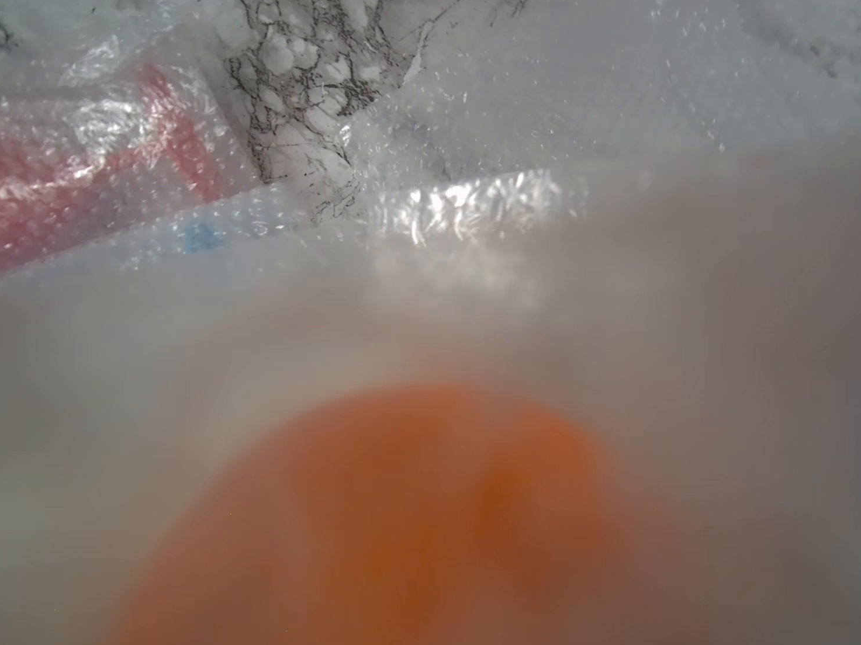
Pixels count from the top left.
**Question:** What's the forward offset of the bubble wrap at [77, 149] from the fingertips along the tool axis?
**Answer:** Approx. 12.9 cm.

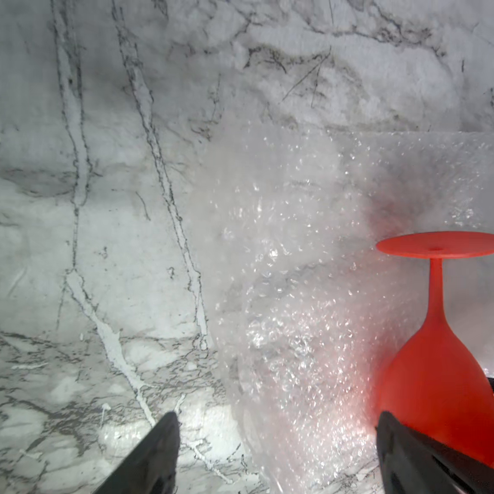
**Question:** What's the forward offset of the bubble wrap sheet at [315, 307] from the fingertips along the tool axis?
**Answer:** Approx. 10.8 cm.

